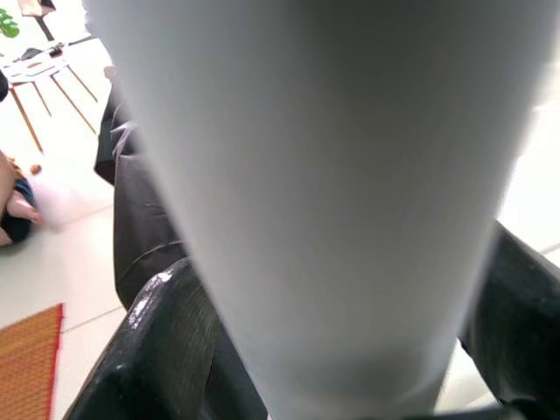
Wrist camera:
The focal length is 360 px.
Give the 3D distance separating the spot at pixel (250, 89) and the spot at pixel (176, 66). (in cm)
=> 1.0
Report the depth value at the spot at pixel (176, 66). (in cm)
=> 4.4
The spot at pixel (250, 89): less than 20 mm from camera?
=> no
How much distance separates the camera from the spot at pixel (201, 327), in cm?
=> 7.4
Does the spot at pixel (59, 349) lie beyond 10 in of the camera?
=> yes
